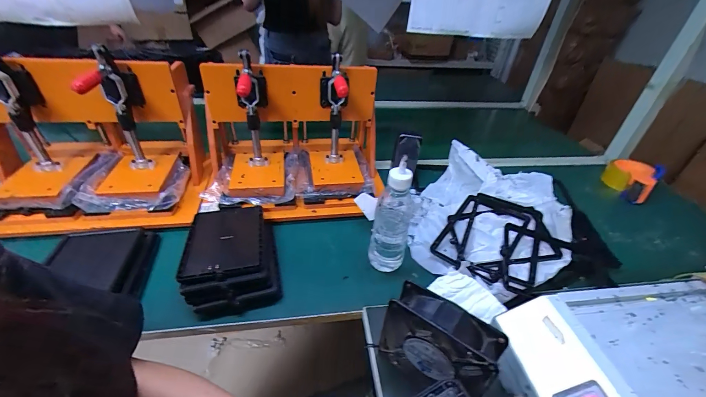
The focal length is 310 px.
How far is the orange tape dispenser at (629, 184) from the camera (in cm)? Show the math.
Edges: (609, 162), (652, 191)
Physical span ≈ 12.8 cm
Span in the image = √((652 - 609)² + (191 - 162)²) = 52 px
Depth = focal length × physical span / span in the image = 310 × 12.8 / 52 = 76.3 cm
